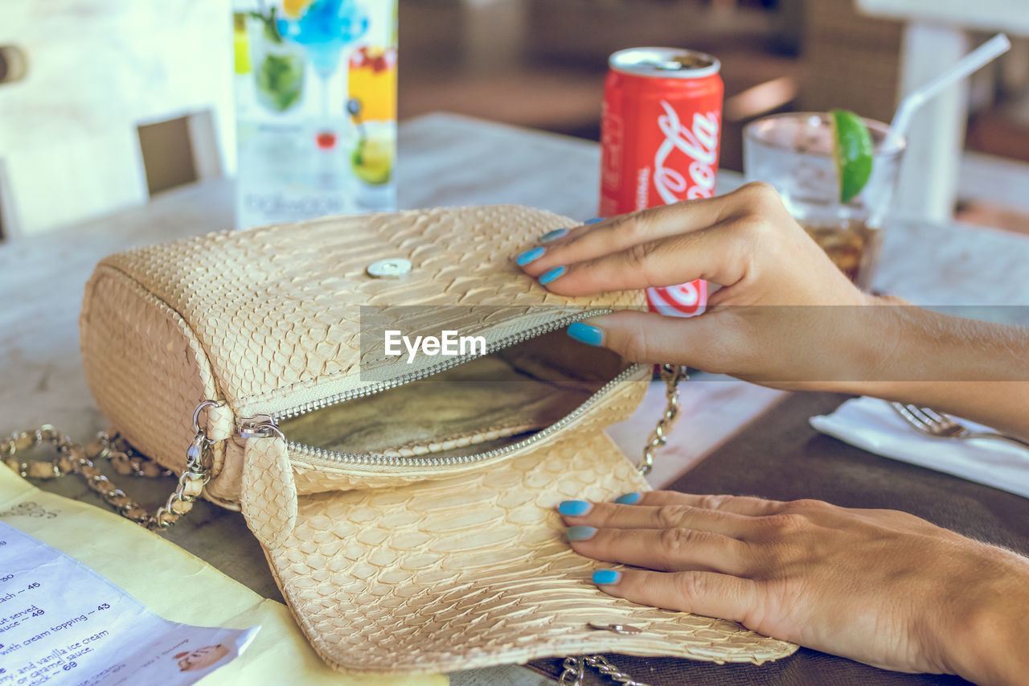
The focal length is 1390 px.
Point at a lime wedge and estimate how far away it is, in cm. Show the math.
Location: (851, 153)
Edges: (845, 109), (854, 197)
Size in the image = √((854 - 845)² + (197 - 109)²) = 88 px
Real size ≈ 4.3 cm
Depth = focal length × real size / size in the image = 1390 × 4.3 / 88 = 67.9 cm
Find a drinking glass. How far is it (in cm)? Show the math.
Location: (819, 184)
Edges: (765, 117), (881, 246)
Size in the image = √((881 - 765)² + (246 - 117)²) = 173 px
Real size ≈ 8.9 cm
Depth = focal length × real size / size in the image = 1390 × 8.9 / 173 = 71.5 cm
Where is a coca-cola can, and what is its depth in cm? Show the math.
Location: (661, 142)
Edges: (658, 47), (667, 313)
Size in the image = √((667 - 658)² + (313 - 47)²) = 266 px
Real size ≈ 11.8 cm
Depth = focal length × real size / size in the image = 1390 × 11.8 / 266 = 61.7 cm
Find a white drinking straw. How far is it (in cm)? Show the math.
Location: (944, 83)
Edges: (885, 145), (1004, 35)
Size in the image = √((1004 - 885)² + (145 - 35)²) = 162 px
Real size ≈ 8.3 cm
Depth = focal length × real size / size in the image = 1390 × 8.3 / 162 = 71.2 cm
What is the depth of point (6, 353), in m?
0.663
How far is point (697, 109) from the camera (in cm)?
60.7
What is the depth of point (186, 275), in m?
0.530
